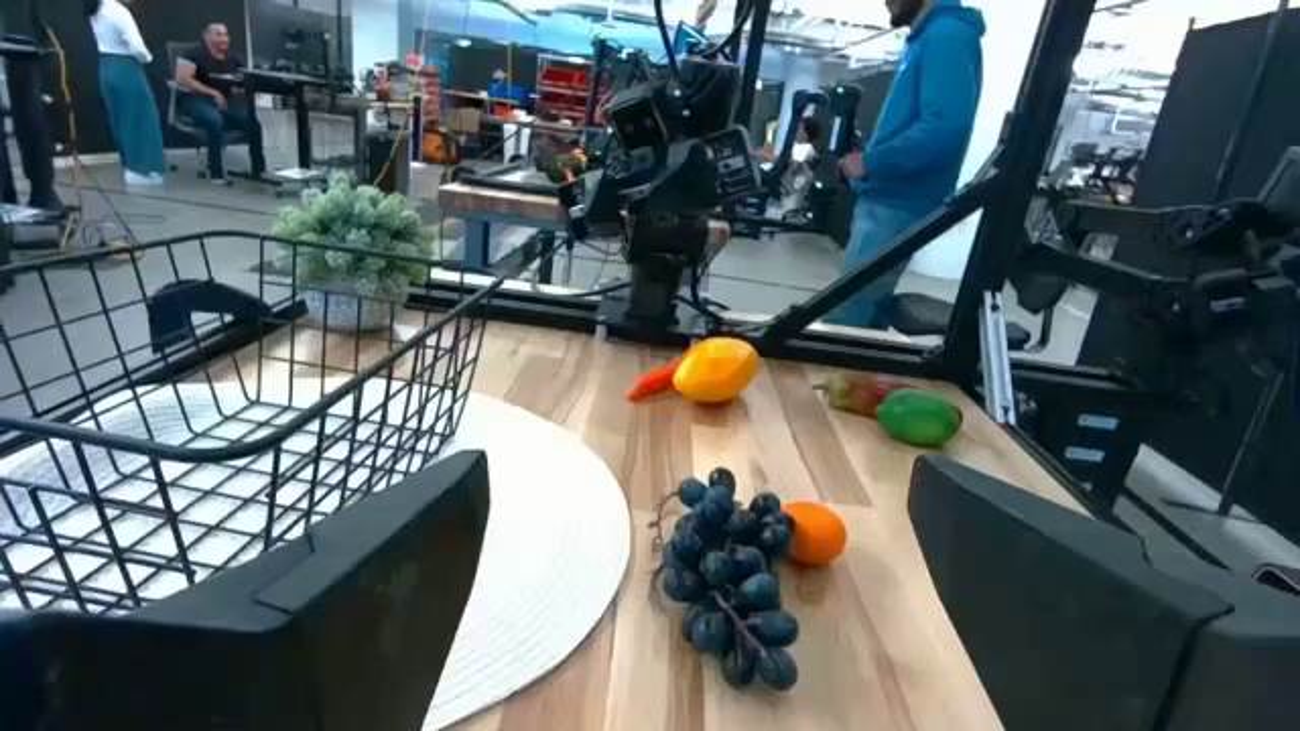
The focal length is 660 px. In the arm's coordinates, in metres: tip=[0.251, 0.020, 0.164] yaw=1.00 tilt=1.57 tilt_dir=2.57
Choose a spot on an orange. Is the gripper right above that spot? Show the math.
Orange: at (819, 541)
Where the gripper would land: below the image
Gap right in the image ≈ 0.110 m
Gap up in the image ≈ 0.239 m
Image right, in the arm's axes = (cos(yaw), sin(yaw)) = (cos(1.00), sin(1.00)) = (0.540, 0.841)
Image up, in the arm's axes = (-sin(yaw), cos(yaw)) = (-0.841, 0.540)
Move = gap right · image right + gap up · image up = 0.110 · (0.540, 0.841) + 0.239 · (-0.841, 0.540) = (-0.142, 0.222) m
Target = tip + move = (0.251, 0.020) + (-0.142, 0.222) = (0.109, 0.242) m
Length of the move = √((-0.142)² + 0.222²) = 0.264 m
Lined up (within 0.02 m)? 0.264 ≥ 0.02, so no
